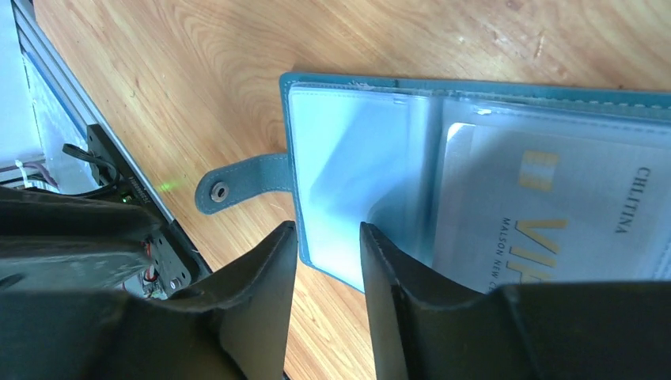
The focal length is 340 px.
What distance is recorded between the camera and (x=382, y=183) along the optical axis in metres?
0.132

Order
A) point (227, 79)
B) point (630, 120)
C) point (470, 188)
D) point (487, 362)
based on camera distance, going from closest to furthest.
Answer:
point (487, 362), point (630, 120), point (470, 188), point (227, 79)

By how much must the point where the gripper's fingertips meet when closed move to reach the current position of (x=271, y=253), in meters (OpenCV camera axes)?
(-0.012, 0.002, -0.047)

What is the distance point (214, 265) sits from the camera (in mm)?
280

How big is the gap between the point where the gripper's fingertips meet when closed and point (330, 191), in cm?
1.7

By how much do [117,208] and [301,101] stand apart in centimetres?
8.1

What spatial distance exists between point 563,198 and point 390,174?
0.182 ft

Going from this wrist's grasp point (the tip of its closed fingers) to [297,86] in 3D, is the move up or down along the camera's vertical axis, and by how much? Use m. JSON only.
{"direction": "up", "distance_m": 0.059}

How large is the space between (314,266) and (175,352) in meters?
0.139

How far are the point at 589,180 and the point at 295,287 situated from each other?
16.8cm

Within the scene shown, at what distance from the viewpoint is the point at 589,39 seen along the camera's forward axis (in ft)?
0.283

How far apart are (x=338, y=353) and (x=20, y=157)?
0.598 meters

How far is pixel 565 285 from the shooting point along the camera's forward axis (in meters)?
0.034

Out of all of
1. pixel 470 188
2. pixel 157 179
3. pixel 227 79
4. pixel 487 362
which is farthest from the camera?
pixel 157 179

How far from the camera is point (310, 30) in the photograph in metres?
0.142

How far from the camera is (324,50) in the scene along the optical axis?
0.461ft

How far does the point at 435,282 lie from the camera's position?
7.9cm

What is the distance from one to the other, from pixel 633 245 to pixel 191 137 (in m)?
0.236

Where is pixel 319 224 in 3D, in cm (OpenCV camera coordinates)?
(-0.6, 1.8, 16.5)

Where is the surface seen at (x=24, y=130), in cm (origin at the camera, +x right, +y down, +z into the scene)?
(-46.4, -8.7, 50.6)

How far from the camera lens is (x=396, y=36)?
11.9 cm

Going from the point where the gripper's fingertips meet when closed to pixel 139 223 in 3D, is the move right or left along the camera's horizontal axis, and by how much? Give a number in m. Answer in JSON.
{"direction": "left", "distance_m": 0.067}

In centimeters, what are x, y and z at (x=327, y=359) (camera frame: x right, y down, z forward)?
(-0.3, 11.1, 21.8)

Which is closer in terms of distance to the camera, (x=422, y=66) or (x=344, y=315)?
(x=422, y=66)

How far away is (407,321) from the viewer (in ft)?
0.227

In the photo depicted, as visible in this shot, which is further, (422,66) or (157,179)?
(157,179)

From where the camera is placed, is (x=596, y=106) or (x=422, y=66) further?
(x=422, y=66)
